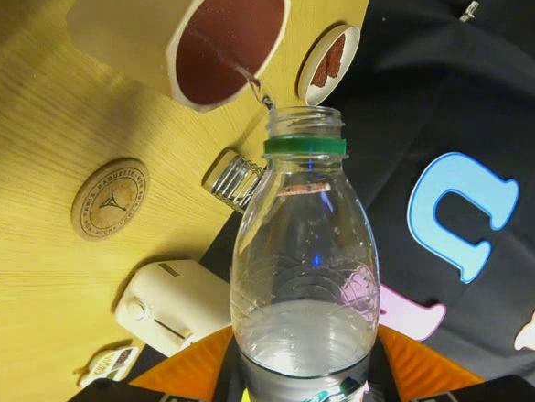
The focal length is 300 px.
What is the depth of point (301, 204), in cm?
9.6
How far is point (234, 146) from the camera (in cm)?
41.7
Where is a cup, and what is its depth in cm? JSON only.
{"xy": [176, 21], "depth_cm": 7.5}
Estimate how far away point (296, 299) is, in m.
0.091
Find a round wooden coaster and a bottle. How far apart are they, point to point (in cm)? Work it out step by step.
Round wooden coaster: pixel (112, 195), depth ≈ 22.7 cm
Bottle: pixel (306, 255), depth ≈ 9.2 cm
Difference across the image ≈ 17.7 cm
Depth difference = 22.7 - 9.2 = 13.5 cm
Total distance = √(difference across the image² + depth difference²) = √(17.7² + 13.5²) = 22.3 cm
